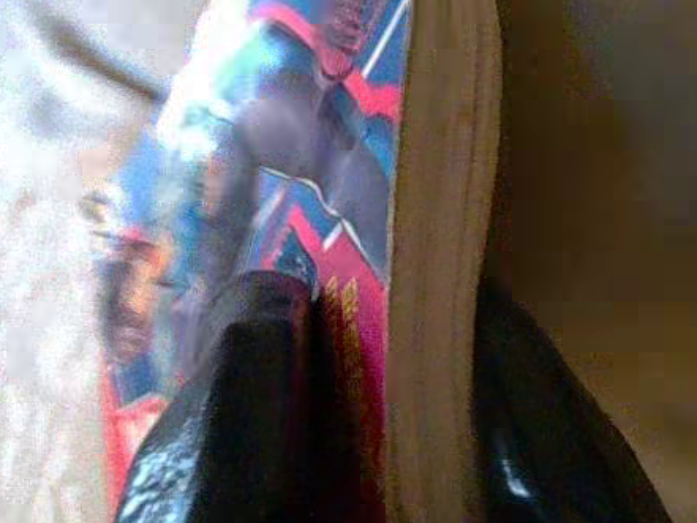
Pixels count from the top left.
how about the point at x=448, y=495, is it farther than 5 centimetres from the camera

yes

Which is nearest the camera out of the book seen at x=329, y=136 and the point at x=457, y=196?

the point at x=457, y=196

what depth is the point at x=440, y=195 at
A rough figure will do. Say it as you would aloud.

seven centimetres

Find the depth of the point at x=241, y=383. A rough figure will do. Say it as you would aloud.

six centimetres

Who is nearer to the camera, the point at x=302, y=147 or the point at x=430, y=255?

the point at x=430, y=255

